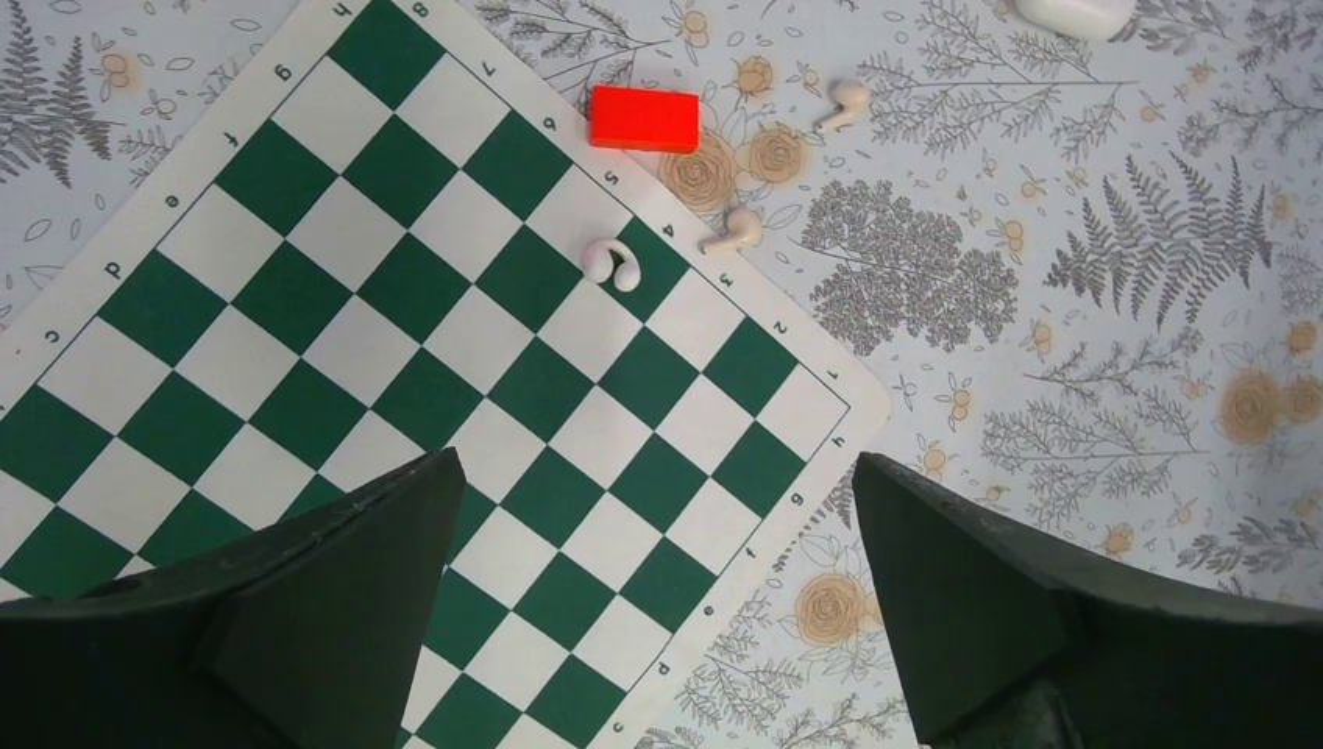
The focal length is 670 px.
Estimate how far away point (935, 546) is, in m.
0.105
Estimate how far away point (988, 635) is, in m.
0.088
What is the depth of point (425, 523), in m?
0.126
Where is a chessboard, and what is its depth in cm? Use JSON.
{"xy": [328, 312], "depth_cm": 30.0}
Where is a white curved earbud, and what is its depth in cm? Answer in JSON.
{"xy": [852, 94], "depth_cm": 33.0}
